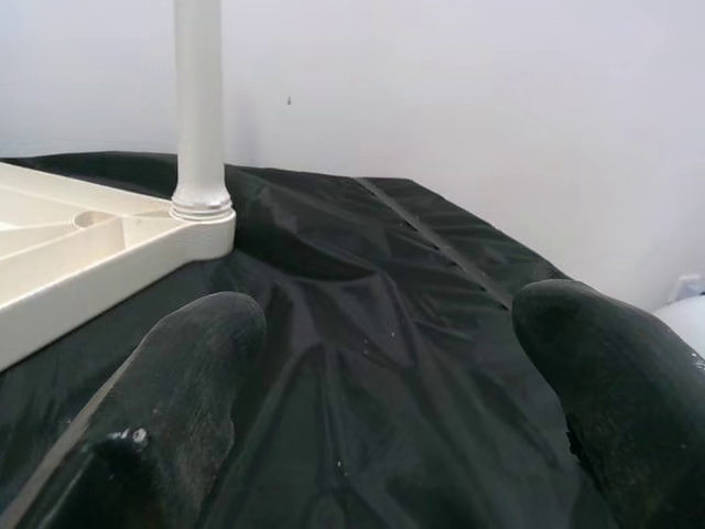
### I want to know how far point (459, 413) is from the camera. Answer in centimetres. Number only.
22.3

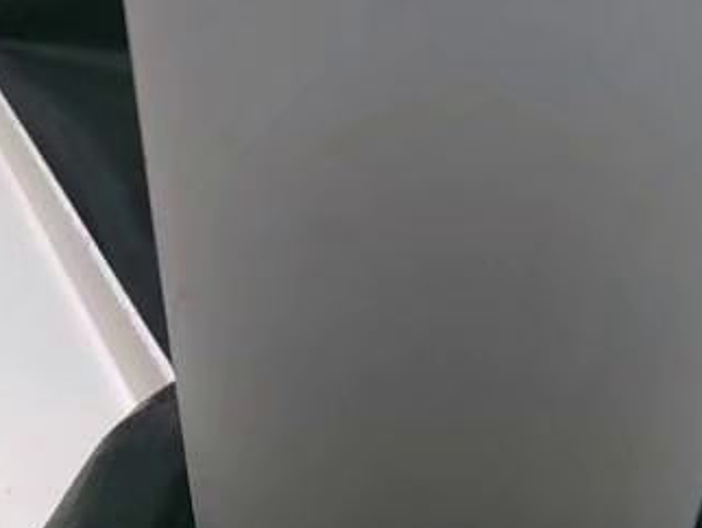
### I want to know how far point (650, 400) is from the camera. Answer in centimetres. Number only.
5.2

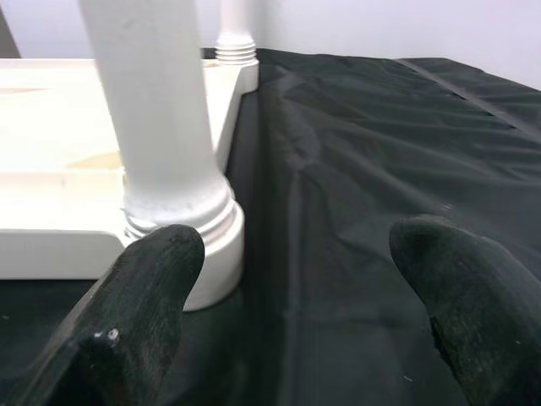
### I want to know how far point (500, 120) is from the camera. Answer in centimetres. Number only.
33.3

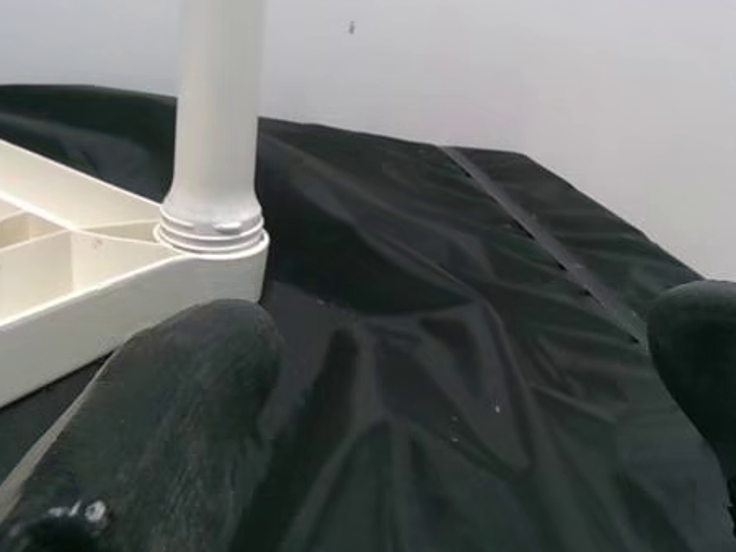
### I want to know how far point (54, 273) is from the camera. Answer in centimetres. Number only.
28.2

